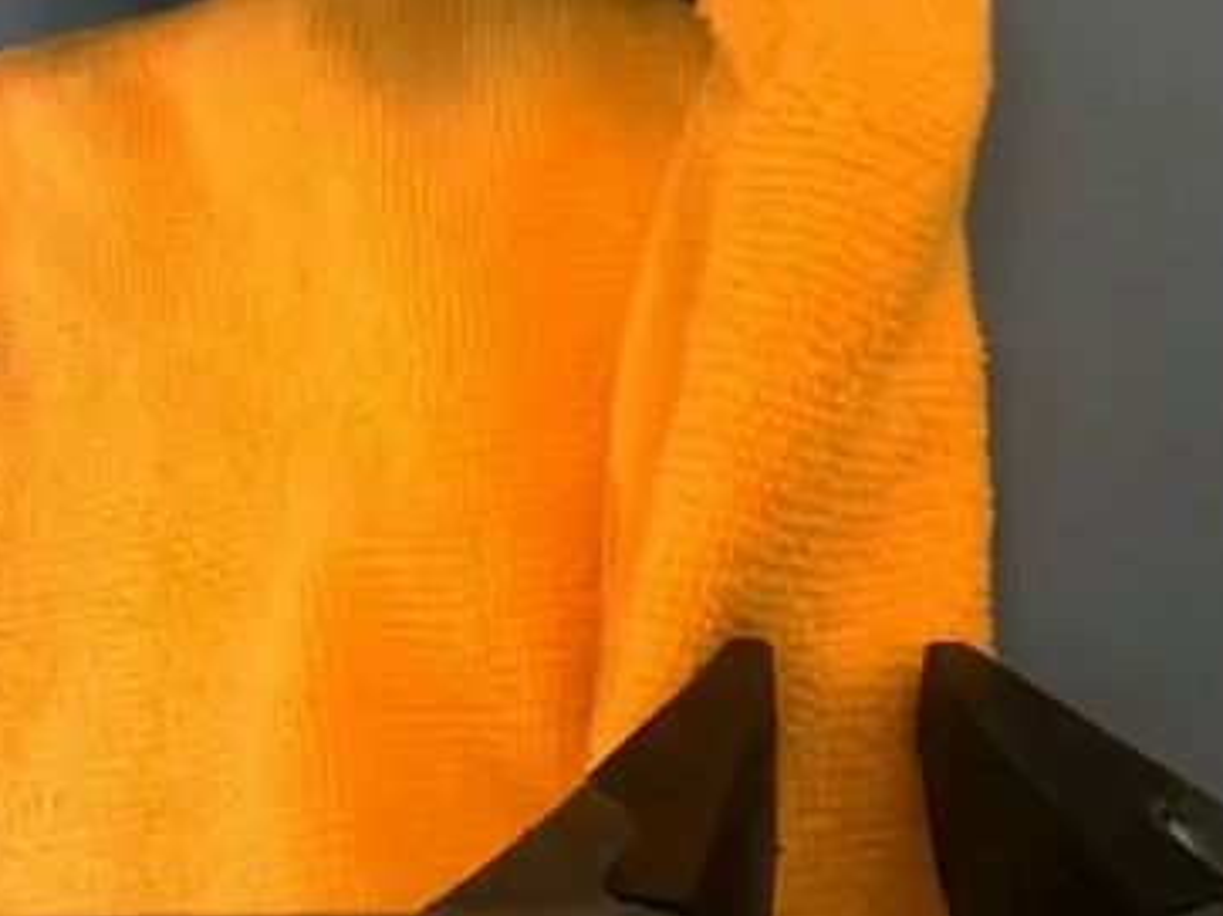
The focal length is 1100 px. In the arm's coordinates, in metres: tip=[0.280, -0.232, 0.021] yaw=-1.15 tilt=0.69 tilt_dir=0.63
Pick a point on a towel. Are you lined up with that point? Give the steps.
Towel: pixel (819, 498)
Spot straight below the gripper: (847, 704)
Error right in the image ≈ -0.001 m
Error up in the image ≈ 0.021 m
Image right, in the arm's axes = (cos(yaw), sin(yaw)) = (cos(-1.15), sin(-1.15)) = (0.408, -0.913)
Image up, in the arm's axes = (-sin(yaw), cos(yaw)) = (0.913, 0.408)
Move = error right × image right + error up × image up = -0.001 × (0.408, -0.913) + 0.021 × (0.913, 0.408) = (0.019, 0.009) m
New position = tip + move = (0.280, -0.232) + (0.019, 0.009) = (0.299, -0.223) m
Distance to move = √(0.019² + 0.009²) = 0.021 m
Lined up (within 0.02 m)? 0.021 ≥ 0.02, so no
